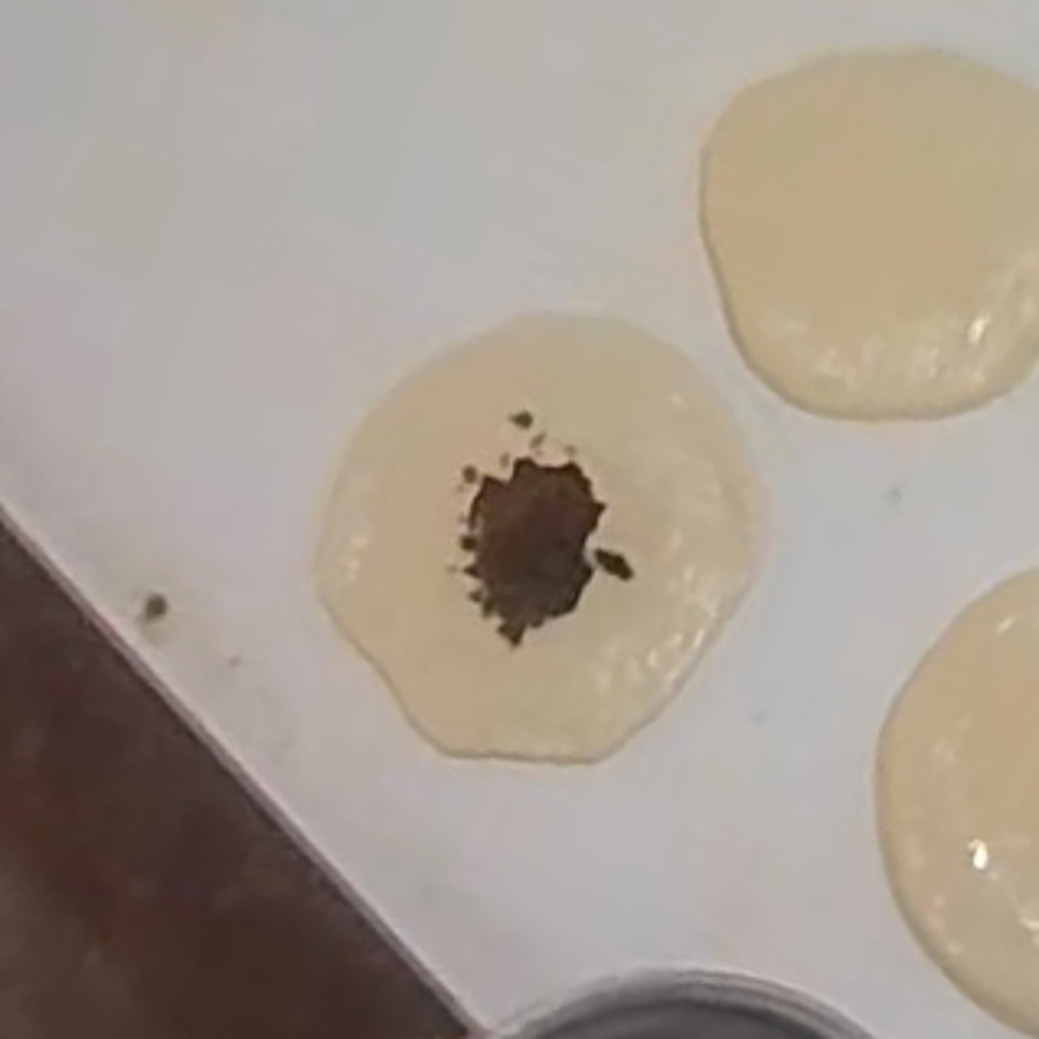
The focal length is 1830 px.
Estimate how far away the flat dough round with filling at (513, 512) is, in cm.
56.4
